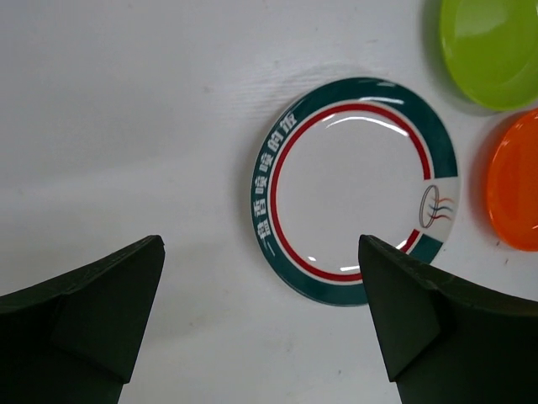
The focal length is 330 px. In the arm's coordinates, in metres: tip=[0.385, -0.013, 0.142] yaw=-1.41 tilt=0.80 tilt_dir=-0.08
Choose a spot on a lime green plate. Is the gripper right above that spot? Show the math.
Lime green plate: at (488, 35)
Going straight down, the gripper lands at: (228, 209)
Gap right in the image ≈ 0.244 m
Gap up in the image ≈ 0.155 m
Image right, in the arm's axes = (cos(yaw), sin(yaw)) = (cos(-1.41), sin(-1.41)) = (0.160, -0.987)
Image up, in the arm's axes = (-sin(yaw), cos(yaw)) = (0.987, 0.160)
Move = gap right × image right + gap up × image up = 0.244 × (0.160, -0.987) + 0.155 × (0.987, 0.160) = (0.192, -0.216) m
New position = tip + move = (0.385, -0.013) + (0.192, -0.216) = (0.577, -0.229) m
Distance to move = √(0.192² + (-0.216)²) = 0.289 m
Lined up (within 0.02 m)? 0.289 ≥ 0.02, so no
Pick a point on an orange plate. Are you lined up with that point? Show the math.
Orange plate: at (513, 174)
Going straight down, the gripper lands at: (228, 209)
Gap right in the image ≈ 0.291 m
Gap up in the image ≈ 0.026 m
Image right, in the arm's axes = (cos(yaw), sin(yaw)) = (cos(-1.41), sin(-1.41)) = (0.160, -0.987)
Image up, in the arm's axes = (-sin(yaw), cos(yaw)) = (0.987, 0.160)
Move = gap right × image right + gap up × image up = 0.291 × (0.160, -0.987) + 0.026 × (0.987, 0.160) = (0.072, -0.283) m
New position = tip + move = (0.385, -0.013) + (0.072, -0.283) = (0.457, -0.296) m
Distance to move = √(0.072² + (-0.283)²) = 0.292 m
Lined up (within 0.02 m)? 0.292 ≥ 0.02, so no
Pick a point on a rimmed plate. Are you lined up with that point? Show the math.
Rimmed plate: at (356, 162)
Going straight down, the gripper lands at: (228, 209)
Gap right in the image ≈ 0.115 m
Gap up in the image ≈ 0.038 m
Image right, in the arm's axes = (cos(yaw), sin(yaw)) = (cos(-1.41), sin(-1.41)) = (0.160, -0.987)
Image up, in the arm's axes = (-sin(yaw), cos(yaw)) = (0.987, 0.160)
Move = gap right × image right + gap up × image up = 0.115 × (0.160, -0.987) + 0.038 × (0.987, 0.160) = (0.056, -0.107) m
New position = tip + move = (0.385, -0.013) + (0.056, -0.107) = (0.441, -0.120) m
Distance to move = √(0.056² + (-0.107)²) = 0.121 m
Lined up (within 0.02 m)? 0.121 ≥ 0.02, so no
